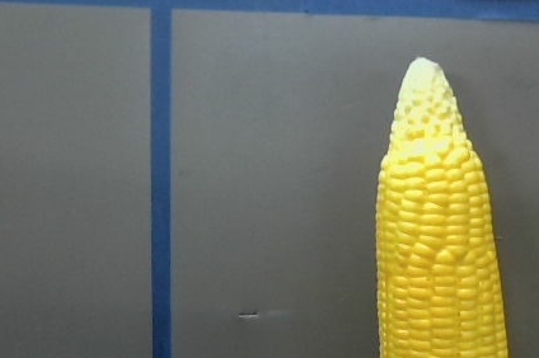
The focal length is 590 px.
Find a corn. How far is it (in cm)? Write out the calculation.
Location: (440, 304)
Endpoints: (378, 301), (500, 294)
Size in pixels = sqrt((500 - 378)^2 + (301 - 294)^2) = 122 px
Actual size: about 4.5 cm
Distance from the camera = focal length * actual size / size in pixels = 590 * 4.5 / 122 = 21.8 cm
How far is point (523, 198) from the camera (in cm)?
23.7
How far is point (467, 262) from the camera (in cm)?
20.6
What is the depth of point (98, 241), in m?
0.282
